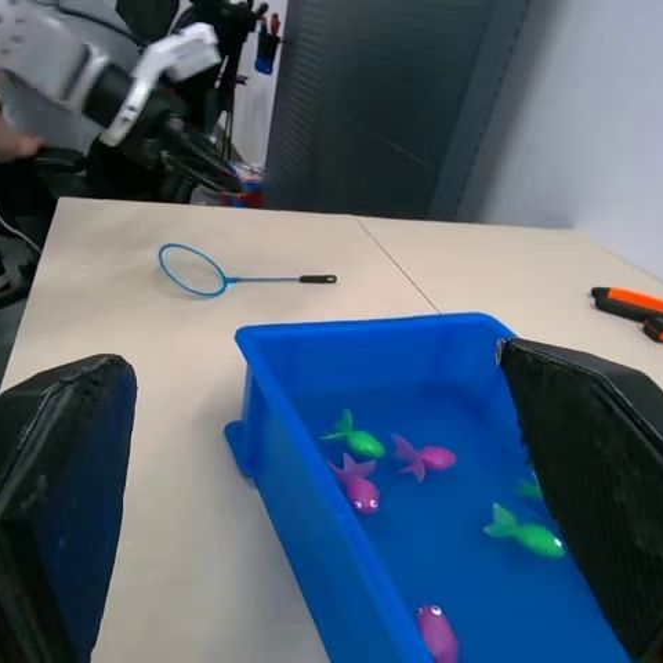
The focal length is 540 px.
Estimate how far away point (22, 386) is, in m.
0.07
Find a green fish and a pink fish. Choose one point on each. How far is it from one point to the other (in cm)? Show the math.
Green fish: pixel (361, 442), depth ≈ 33.6 cm
Pink fish: pixel (361, 493), depth ≈ 30.6 cm
Offset in the image plane ≈ 2.3 cm
Depth offset = 33.6 - 30.6 = 3.0 cm
Total distance = √(offset in the image plane² + depth offset²) = √(2.3² + 3.0²) = 3.8 cm
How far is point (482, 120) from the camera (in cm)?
98.1
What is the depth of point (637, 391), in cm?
6.9
